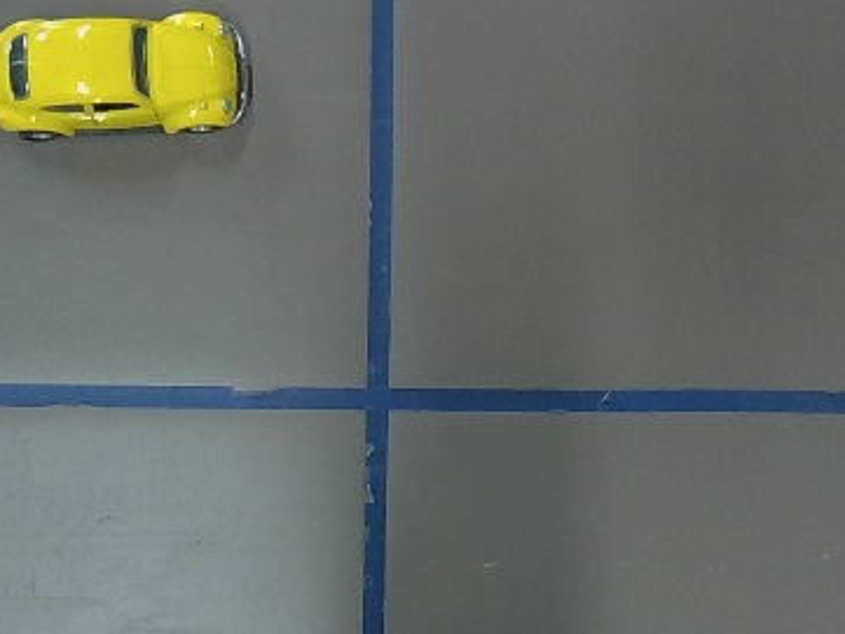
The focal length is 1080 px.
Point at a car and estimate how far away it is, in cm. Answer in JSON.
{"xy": [52, 76], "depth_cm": 44.0}
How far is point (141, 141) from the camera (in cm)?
47.6
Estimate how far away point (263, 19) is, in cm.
47.4
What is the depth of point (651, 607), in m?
0.49
